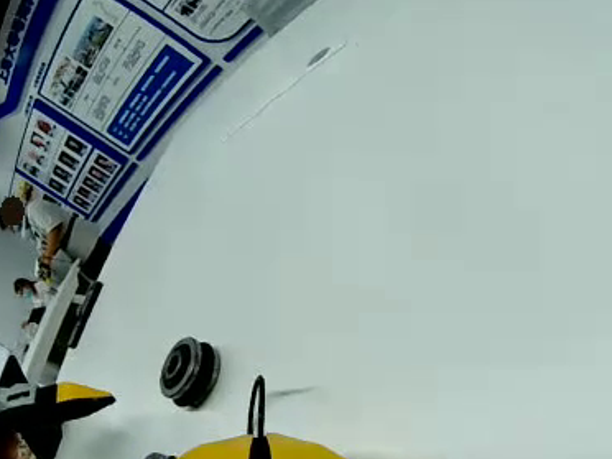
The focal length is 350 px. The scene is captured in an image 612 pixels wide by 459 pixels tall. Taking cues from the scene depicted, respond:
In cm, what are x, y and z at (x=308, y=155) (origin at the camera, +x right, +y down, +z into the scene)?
(0.3, -6.0, 27.8)

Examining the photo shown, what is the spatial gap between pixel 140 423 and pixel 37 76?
2.975m

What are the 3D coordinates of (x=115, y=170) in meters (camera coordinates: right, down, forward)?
(-1.674, -0.576, 2.761)

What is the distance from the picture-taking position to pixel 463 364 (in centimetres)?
10.3

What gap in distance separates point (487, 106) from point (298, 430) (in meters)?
0.187

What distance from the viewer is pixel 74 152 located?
2574mm

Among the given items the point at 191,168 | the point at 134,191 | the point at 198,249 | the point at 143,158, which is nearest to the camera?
the point at 198,249

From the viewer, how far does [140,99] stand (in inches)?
88.68

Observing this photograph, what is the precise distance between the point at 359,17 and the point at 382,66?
22.9 centimetres

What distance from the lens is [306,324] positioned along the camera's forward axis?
0.166 meters

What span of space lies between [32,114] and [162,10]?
1.572 meters

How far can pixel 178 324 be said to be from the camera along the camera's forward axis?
26.7 centimetres

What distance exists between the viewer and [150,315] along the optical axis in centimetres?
32.5

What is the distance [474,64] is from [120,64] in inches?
99.51

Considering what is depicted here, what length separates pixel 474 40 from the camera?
0.207 meters

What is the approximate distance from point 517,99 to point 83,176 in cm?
348.7

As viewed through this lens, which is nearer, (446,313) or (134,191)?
(446,313)

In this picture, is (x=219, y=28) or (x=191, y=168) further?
(x=219, y=28)

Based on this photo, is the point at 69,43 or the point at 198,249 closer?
the point at 198,249

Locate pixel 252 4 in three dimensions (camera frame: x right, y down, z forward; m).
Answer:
(-0.131, -0.676, 0.870)

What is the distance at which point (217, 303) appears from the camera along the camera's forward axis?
0.240 metres

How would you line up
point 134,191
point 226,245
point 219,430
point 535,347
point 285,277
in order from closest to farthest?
point 535,347 → point 219,430 → point 285,277 → point 226,245 → point 134,191

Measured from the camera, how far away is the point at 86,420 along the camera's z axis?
11.85 inches
